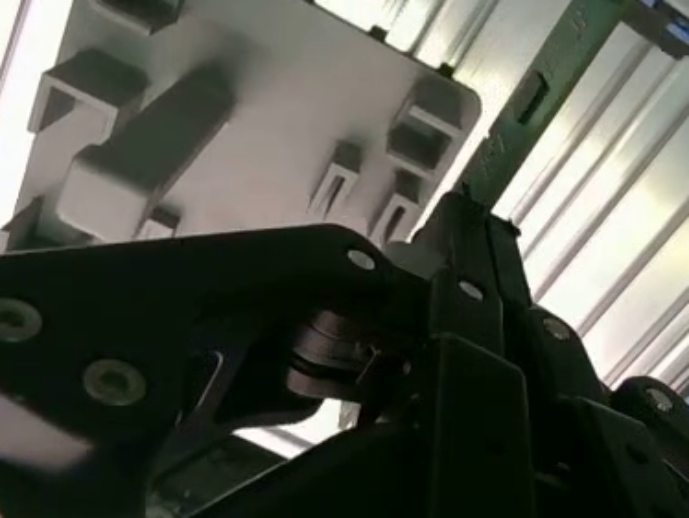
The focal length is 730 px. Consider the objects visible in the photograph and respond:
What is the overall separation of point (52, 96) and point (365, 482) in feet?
1.107

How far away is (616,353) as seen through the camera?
453 mm

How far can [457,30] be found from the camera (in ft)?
1.214

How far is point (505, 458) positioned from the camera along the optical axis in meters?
0.082

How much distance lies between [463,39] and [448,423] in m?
0.320

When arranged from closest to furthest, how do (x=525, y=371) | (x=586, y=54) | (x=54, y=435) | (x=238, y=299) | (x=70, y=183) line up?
(x=54, y=435) < (x=238, y=299) < (x=525, y=371) < (x=586, y=54) < (x=70, y=183)

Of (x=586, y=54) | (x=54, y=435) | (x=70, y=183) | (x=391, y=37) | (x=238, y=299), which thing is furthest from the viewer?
(x=391, y=37)

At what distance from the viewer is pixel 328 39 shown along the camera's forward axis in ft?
1.229

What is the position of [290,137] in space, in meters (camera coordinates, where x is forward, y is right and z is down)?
(0.401, -0.028, -0.065)

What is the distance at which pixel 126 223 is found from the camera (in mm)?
277

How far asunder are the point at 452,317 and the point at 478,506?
0.042m

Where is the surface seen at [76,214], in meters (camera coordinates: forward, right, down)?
(0.278, -0.097, -0.016)

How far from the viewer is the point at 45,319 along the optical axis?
8.0 centimetres

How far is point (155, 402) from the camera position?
0.076 m

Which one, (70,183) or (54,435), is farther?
(70,183)

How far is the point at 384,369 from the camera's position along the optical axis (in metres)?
0.117

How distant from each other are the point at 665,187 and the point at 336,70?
0.634 feet

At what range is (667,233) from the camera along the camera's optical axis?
40.9 cm

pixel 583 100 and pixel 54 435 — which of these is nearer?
pixel 54 435

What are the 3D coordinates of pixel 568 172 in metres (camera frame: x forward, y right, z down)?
(0.399, 0.125, -0.048)

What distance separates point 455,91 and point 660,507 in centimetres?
31.9

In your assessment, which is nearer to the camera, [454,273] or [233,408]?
[233,408]

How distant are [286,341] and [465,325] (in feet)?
0.090
